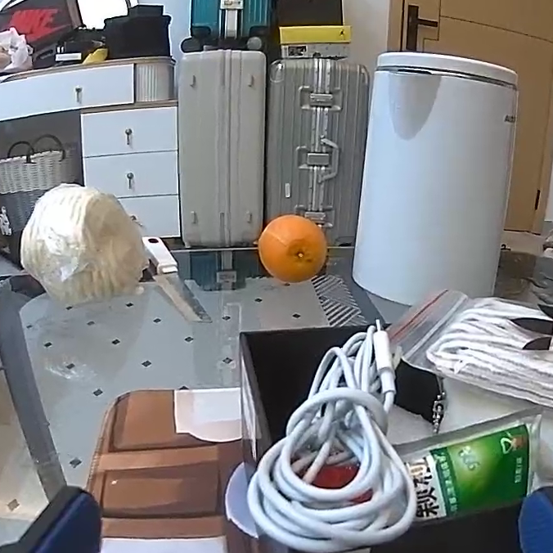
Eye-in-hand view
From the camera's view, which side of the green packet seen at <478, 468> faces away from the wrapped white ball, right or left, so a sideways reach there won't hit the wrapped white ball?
Right.
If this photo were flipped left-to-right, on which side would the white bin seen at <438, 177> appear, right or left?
Left.
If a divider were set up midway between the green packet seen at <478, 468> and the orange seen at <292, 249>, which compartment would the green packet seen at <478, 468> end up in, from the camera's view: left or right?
Right.
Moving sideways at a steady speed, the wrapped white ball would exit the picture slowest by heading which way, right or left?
Right.
